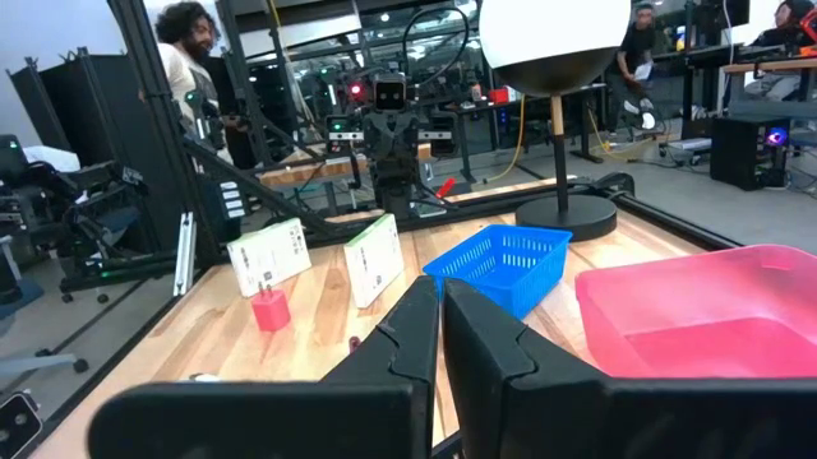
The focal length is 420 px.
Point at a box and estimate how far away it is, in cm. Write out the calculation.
Pixel: (268, 253)
Edges: (233, 270), (305, 246)
Size in pixels = √((305 - 233)² + (270 - 246)²) = 76 px
Real size ≈ 11.4 cm
Distance = focal length × real size / size in pixels = 420 × 11.4 / 76 = 63.0 cm
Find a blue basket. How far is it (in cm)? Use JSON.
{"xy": [506, 260], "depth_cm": 54.5}
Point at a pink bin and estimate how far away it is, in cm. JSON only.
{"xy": [702, 316], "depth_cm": 37.7}
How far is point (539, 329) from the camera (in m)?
0.414
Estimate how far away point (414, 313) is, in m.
0.082
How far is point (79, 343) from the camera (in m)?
2.441
